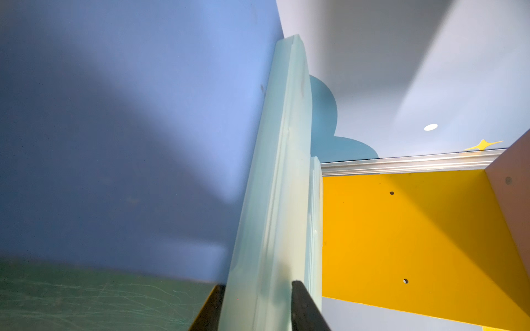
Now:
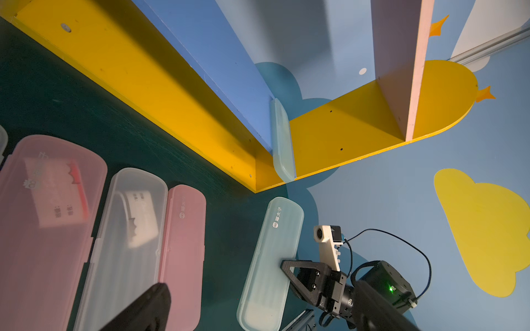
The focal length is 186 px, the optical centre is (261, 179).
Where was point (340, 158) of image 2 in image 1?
[402, 299]
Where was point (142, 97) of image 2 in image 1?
out of view
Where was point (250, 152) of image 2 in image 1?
hidden
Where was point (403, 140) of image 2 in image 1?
out of view
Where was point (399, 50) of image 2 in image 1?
out of view
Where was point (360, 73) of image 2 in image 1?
[426, 129]
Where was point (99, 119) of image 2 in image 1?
out of view
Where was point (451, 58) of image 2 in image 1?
out of view
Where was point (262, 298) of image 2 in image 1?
out of view
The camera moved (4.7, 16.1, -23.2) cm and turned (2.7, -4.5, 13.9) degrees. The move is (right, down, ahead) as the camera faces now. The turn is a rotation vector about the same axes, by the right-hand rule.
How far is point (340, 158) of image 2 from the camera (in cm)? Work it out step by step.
Same point in image 1: (402, 299)
Lens distortion: small, but non-square pixels can throw off triangulation
Depth ≈ 46.4 cm
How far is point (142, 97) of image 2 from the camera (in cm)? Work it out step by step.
Same point in image 1: out of view, so can't triangulate
Depth ≈ 31.7 cm
